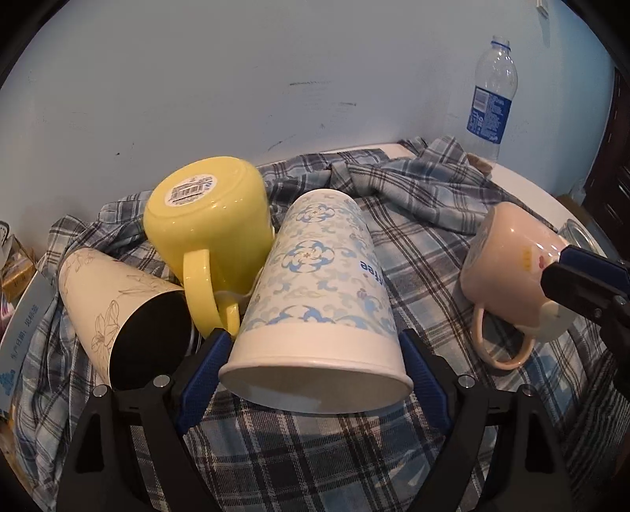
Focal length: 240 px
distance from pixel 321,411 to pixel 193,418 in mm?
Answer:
Approx. 77 mm.
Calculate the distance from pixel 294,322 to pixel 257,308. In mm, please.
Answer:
Approx. 23 mm.
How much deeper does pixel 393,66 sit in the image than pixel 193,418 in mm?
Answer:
Approx. 191 mm.
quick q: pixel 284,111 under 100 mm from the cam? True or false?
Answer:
False.
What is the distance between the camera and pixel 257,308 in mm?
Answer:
Approx. 97 mm.
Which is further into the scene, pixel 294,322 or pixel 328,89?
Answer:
Pixel 328,89.
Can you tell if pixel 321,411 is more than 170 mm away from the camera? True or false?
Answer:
False.
